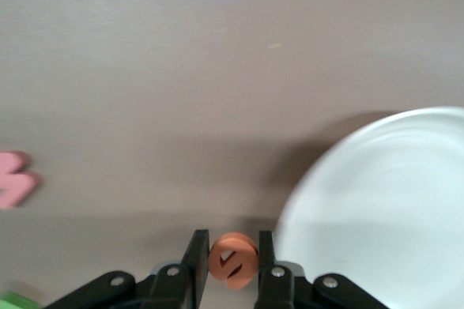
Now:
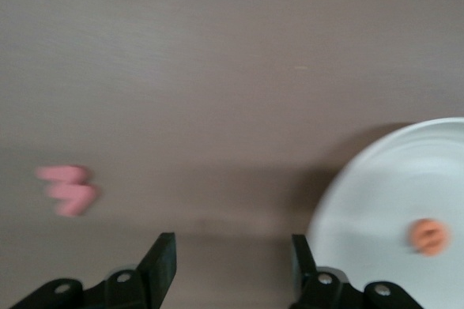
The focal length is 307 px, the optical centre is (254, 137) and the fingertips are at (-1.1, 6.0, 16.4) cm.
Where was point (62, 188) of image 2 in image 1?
out of view
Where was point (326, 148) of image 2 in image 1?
[303, 134]
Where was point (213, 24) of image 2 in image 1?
out of view
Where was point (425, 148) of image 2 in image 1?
[408, 138]
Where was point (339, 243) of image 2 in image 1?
[311, 234]
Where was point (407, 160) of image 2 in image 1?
[387, 150]
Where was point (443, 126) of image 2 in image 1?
[428, 116]
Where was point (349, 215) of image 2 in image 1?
[323, 207]
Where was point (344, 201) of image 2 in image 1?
[318, 192]
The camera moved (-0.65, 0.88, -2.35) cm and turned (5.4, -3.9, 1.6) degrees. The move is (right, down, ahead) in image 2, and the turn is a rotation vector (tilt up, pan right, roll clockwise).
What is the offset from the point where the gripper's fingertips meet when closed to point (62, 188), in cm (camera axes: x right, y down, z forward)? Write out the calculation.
Same point in image 1: out of view, so can't triangulate
Depth by eye ≈ 20.5 cm
Right of the camera ≈ -13.0 cm
Down from the camera ≈ 3.4 cm
From the fingertips = (right, down, depth) − fingertips = (-13.0, 3.4, 20.5) − (-1.1, 6.0, 16.4) = (-11.9, -2.6, 4.1) cm
If I closed now, would that point be between the fingertips? no
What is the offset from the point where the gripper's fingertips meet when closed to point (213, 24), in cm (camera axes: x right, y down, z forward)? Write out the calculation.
Same point in image 1: out of view, so can't triangulate
Depth by eye ≈ 21.2 cm
Right of the camera = (x − centre x) × depth ÷ focal length = (213 − 254) × 21.2 ÷ 307 = -2.8 cm
Down from the camera = (y − centre y) × depth ÷ focal length = (24 − 137) × 21.2 ÷ 307 = -7.8 cm
From the fingertips = (right, down, depth) − fingertips = (-2.8, -7.8, 21.2) − (-1.1, 6.0, 16.4) = (-1.7, -13.8, 4.8) cm
If I closed now, would that point be between the fingertips? no
